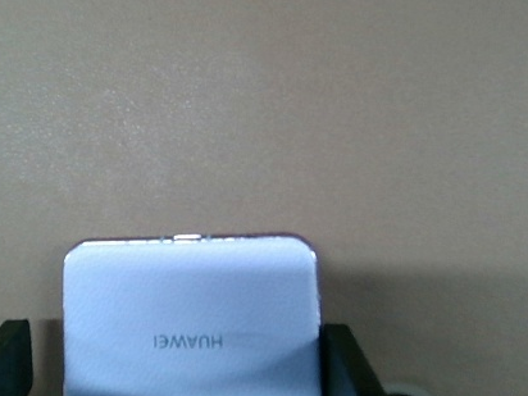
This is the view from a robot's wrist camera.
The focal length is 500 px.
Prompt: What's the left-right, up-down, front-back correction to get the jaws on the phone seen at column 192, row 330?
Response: Right by 4 mm, up by 11 mm and back by 18 mm.

